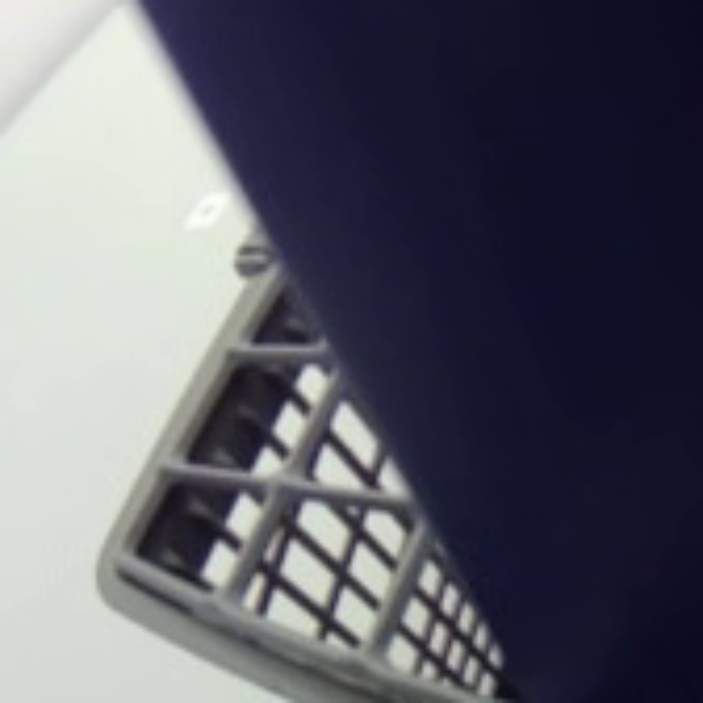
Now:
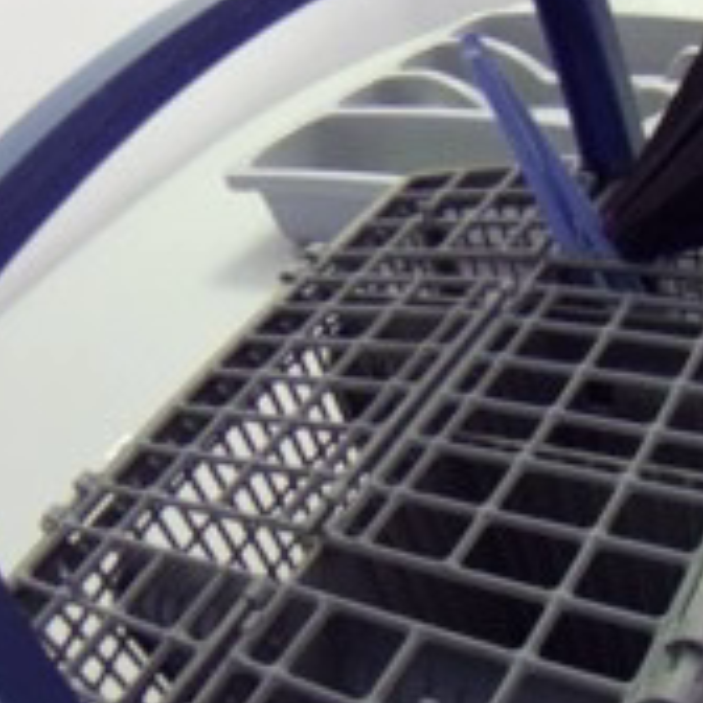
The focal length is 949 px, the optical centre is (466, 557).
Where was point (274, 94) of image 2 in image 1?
out of view
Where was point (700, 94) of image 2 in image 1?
out of view
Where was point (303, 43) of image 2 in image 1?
out of view
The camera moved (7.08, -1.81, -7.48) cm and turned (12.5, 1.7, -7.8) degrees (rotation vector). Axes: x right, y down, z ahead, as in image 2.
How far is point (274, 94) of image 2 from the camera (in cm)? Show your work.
In image 1: out of view, so can't triangulate
Depth by eye ≈ 82.9 cm
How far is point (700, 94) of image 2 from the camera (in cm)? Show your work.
In image 1: out of view, so can't triangulate
Depth by eye ≈ 19.5 cm
